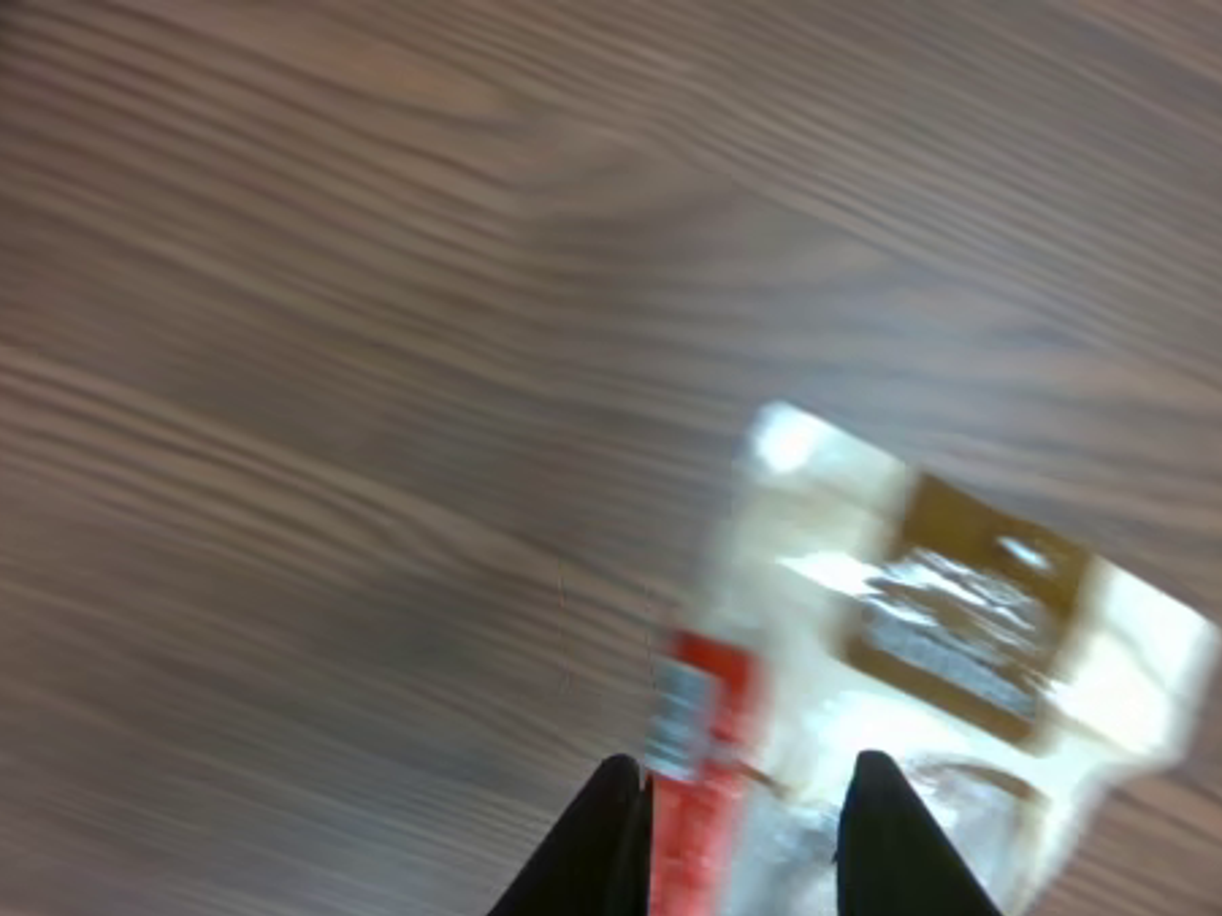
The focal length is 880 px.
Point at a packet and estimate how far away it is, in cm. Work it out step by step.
Position in the image: (909, 627)
Endpoints: (663, 668), (1079, 830)
Size in pixels = √((1079 - 663)² + (830 - 668)²) = 446 px
Real size ≈ 14.5 cm
Depth = focal length · real size / size in pixels = 880 · 14.5 / 446 = 28.6 cm
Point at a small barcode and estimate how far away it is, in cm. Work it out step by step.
Position in the image: (686, 681)
Endpoints: (671, 775), (690, 668)
Size in pixels = √((690 - 671)² + (775 - 668)²) = 109 px
Real size ≈ 3.2 cm
Depth = focal length · real size / size in pixels = 880 · 3.2 / 109 = 25.8 cm
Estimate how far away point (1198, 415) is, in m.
0.284
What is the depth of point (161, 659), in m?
0.263
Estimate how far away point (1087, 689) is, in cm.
26.6
